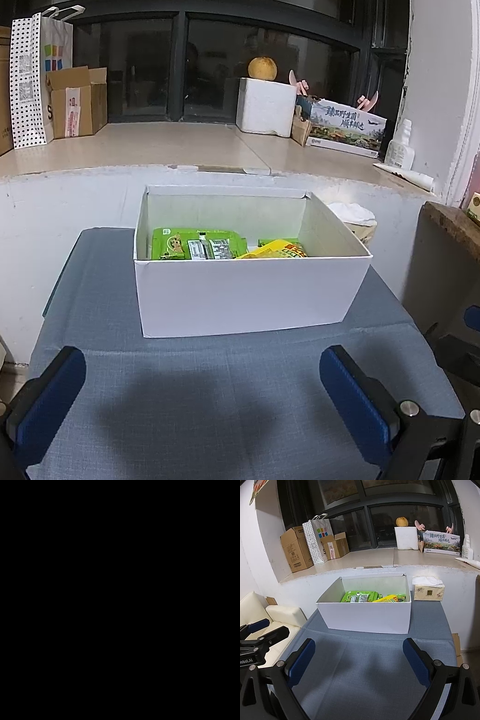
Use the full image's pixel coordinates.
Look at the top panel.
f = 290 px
(1) I'd like the distance from the camera to the white open box @ (242, 297). Give it in meters. Leave out the unit.
Solution: 0.311
(2) What's the distance to the blue-grey table @ (211, 431) from the camera position in meters? Leave out the unit.
Solution: 0.233
(3) How far is the paper bag @ (39, 79) from where the picture was taken in meters? Leave out the unit.
Solution: 0.516
(4) Which of the foam box @ (266, 105) and the yellow pack @ (278, 250) is at the front, depth-wise?
Solution: yellow pack
(5) Is pixel (124, 37) located more distant from the camera compared to pixel (194, 176)?
Solution: Yes
(6) Do you think pixel (375, 63) or pixel (167, 457) is closer to the camera?
Solution: pixel (167, 457)
(7) Measure the white open box @ (242, 297) to the foam box @ (266, 105), straight line. Give it in meters. Leave out the unit.
Solution: 0.695
